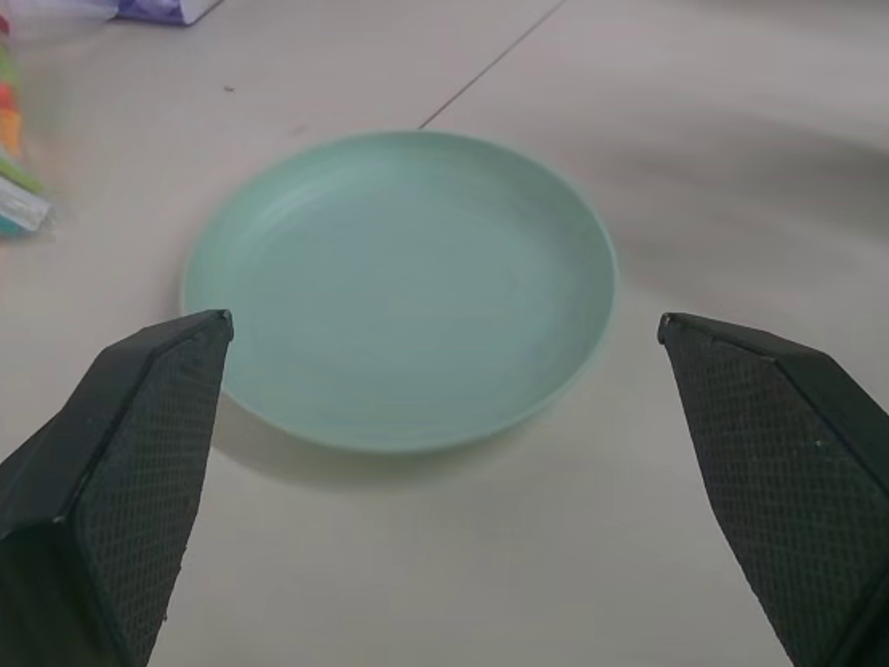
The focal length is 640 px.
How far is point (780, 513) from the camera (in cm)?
7.3
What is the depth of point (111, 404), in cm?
6.8
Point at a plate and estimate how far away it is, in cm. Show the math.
Pixel: (404, 284)
Opposite edges: (181, 293), (615, 293)
Size in pixels = 615 - 181 = 434 px
True size ≈ 19.2 cm
Depth = focal length * true size / size in pixels = 640 * 19.2 / 434 = 28.3 cm
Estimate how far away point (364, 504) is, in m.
0.23
